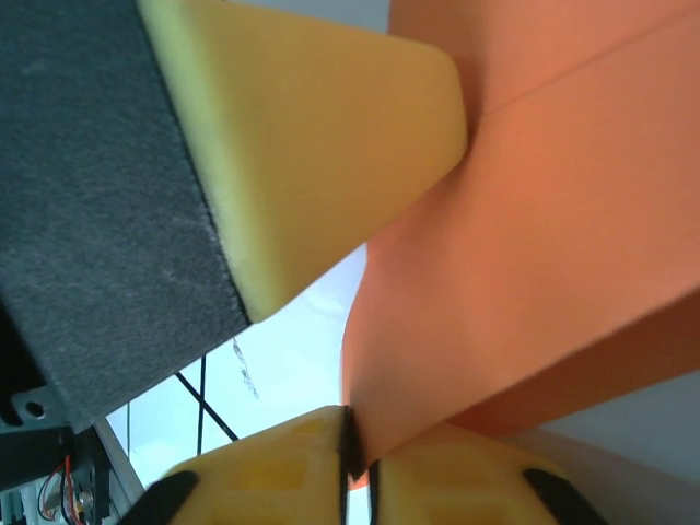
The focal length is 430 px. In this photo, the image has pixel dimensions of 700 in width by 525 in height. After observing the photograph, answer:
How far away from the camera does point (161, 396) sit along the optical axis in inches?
8.76

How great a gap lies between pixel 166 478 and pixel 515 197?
6.7 centimetres

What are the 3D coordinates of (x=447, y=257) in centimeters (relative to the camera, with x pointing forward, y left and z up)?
(7.7, -1.8, 0.2)

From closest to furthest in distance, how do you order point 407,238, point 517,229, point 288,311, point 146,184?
point 146,184 < point 517,229 < point 407,238 < point 288,311

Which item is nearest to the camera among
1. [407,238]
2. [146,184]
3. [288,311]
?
[146,184]

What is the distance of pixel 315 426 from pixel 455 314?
32mm

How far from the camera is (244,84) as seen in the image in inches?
1.72

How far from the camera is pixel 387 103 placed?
0.175 feet

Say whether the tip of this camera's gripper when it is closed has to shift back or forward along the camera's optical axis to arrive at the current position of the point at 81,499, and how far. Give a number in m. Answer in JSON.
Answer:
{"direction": "forward", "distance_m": 0.256}

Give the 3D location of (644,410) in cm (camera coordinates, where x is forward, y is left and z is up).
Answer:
(6.3, -4.4, -2.1)

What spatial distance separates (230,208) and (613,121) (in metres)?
0.05

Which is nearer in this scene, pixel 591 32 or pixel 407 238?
pixel 591 32

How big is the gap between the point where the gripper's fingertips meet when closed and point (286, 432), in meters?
0.02

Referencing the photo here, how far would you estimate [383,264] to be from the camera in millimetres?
96

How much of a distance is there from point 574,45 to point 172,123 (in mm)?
55

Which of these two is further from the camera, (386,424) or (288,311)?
(288,311)

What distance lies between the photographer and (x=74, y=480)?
1.184 ft

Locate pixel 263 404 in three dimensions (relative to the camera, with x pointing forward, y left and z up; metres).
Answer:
(0.145, 0.029, -0.046)

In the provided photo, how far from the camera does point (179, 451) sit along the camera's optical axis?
20.8 cm

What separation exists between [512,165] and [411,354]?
3.7 centimetres

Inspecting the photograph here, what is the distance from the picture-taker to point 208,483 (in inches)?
2.37

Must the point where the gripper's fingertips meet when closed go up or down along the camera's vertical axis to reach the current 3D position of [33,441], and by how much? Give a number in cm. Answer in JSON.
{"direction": "down", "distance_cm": 10.6}

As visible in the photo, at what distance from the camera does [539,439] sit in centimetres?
7.6

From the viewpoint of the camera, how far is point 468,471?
63mm

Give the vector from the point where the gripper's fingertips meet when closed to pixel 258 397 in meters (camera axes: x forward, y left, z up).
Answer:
(0.055, 0.033, -0.010)

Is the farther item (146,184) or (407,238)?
(407,238)

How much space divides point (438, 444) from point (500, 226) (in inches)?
1.45
